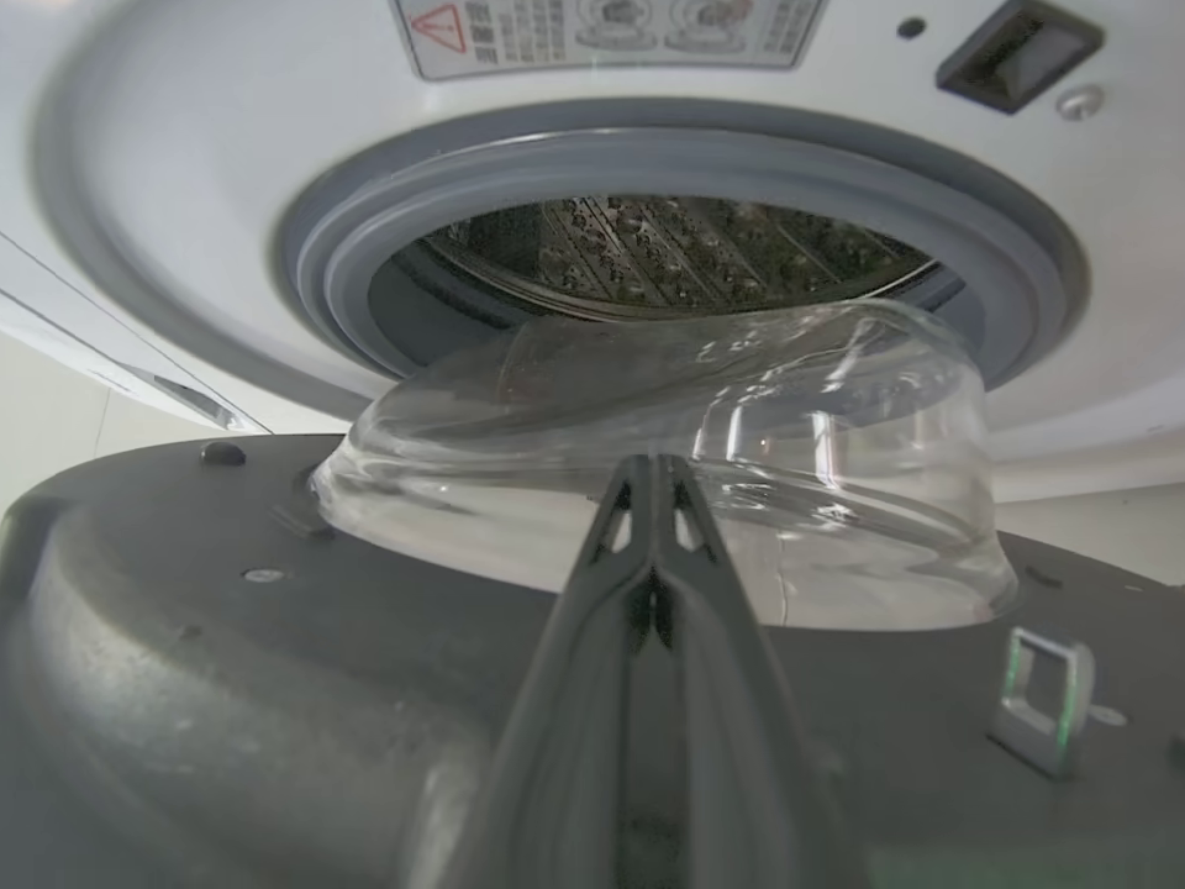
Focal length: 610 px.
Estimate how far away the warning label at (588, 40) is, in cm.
12.7
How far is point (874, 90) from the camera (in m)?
0.136
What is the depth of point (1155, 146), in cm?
14.3
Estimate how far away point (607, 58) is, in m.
0.131
